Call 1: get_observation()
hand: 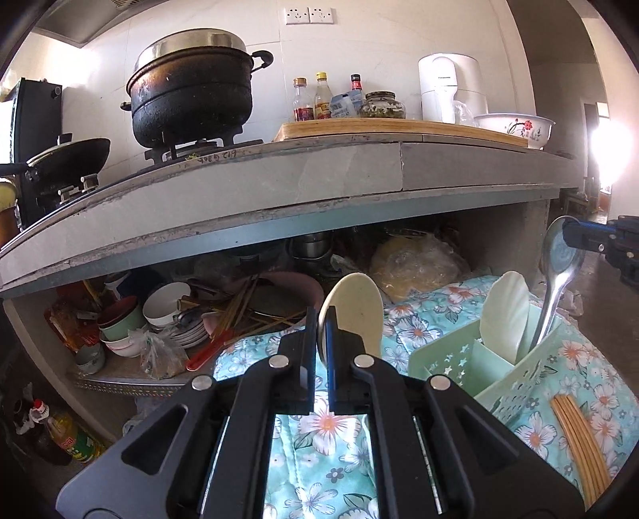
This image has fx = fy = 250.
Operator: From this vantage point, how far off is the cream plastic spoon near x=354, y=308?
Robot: 13.2 cm
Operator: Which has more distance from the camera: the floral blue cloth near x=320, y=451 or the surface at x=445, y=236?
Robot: The surface at x=445, y=236
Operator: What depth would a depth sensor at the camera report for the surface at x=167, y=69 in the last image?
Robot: 26.7 cm
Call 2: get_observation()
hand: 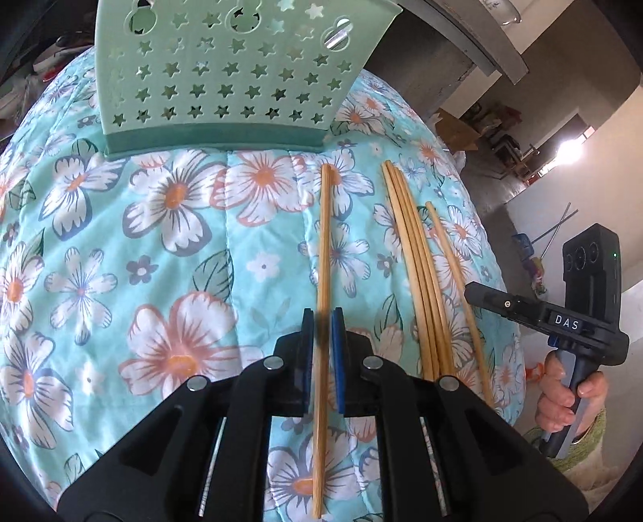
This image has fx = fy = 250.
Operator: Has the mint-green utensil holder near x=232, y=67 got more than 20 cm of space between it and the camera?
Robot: No
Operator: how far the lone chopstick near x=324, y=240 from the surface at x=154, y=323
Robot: 10.9 cm
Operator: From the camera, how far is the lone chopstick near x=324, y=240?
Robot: 15.3 cm
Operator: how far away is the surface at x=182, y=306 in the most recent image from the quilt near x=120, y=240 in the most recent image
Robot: 5.4 cm
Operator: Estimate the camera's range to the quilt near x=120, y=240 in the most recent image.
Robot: 10.3 cm
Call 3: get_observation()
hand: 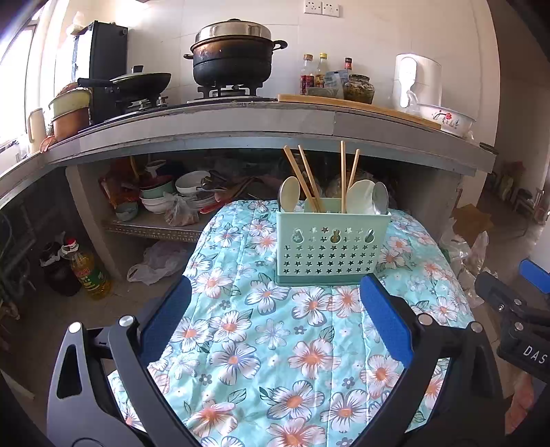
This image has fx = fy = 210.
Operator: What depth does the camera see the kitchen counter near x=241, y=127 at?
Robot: 43.4 cm
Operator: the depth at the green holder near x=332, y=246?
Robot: 32.6 cm
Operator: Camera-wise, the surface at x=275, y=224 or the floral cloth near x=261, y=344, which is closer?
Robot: The floral cloth near x=261, y=344
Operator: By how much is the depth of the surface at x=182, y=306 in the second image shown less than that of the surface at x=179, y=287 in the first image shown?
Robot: 45.7 cm
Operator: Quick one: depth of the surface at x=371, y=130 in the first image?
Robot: 24.3 cm
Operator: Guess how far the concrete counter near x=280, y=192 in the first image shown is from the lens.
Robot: 23.8 cm
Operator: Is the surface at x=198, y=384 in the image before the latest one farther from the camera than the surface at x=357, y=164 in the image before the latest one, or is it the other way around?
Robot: The surface at x=357, y=164 in the image before the latest one
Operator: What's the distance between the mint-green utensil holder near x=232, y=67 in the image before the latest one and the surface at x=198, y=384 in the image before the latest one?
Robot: 16.2 cm
